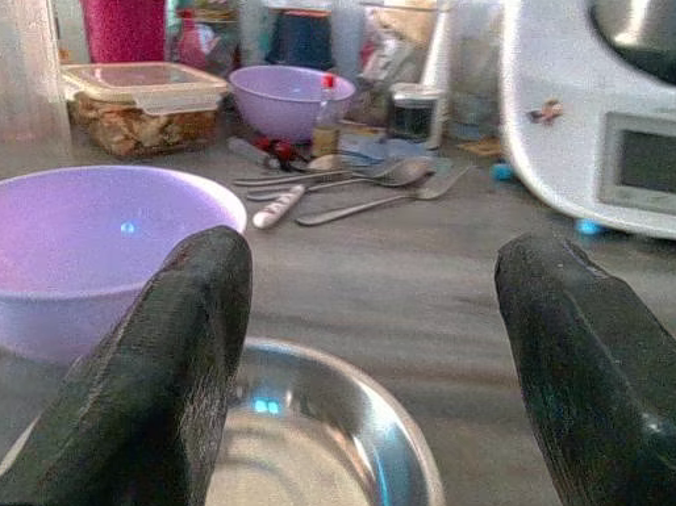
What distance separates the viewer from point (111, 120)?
47.8 cm

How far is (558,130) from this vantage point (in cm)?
45.6

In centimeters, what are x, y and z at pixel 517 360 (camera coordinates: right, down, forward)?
(3.1, 1.9, 9.5)

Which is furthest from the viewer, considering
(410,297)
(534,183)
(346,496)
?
(534,183)

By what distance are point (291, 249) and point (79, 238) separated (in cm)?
14.1

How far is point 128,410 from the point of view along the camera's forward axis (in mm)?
57

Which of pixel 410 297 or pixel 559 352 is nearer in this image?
pixel 559 352

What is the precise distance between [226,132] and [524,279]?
0.550m

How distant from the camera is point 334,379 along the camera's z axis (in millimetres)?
223

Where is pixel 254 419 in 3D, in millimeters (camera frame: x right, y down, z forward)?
(-33, 66, 215)

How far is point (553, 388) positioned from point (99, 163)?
0.490 m

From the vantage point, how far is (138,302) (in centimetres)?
7.0

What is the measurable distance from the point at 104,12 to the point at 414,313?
49.6 cm

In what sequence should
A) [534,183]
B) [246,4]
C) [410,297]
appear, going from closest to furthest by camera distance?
[410,297]
[534,183]
[246,4]

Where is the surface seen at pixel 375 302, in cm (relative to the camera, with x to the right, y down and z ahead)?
(2.3, 3.0, 32.9)

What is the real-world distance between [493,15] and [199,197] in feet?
1.671

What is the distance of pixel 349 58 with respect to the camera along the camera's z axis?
2.261 ft

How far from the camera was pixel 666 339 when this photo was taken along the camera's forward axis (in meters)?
0.066

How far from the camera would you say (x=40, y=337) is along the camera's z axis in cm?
21.4

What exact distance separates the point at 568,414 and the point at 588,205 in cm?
40.8

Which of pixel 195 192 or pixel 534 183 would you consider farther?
pixel 534 183

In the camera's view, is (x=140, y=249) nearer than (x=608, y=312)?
No

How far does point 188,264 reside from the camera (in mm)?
82
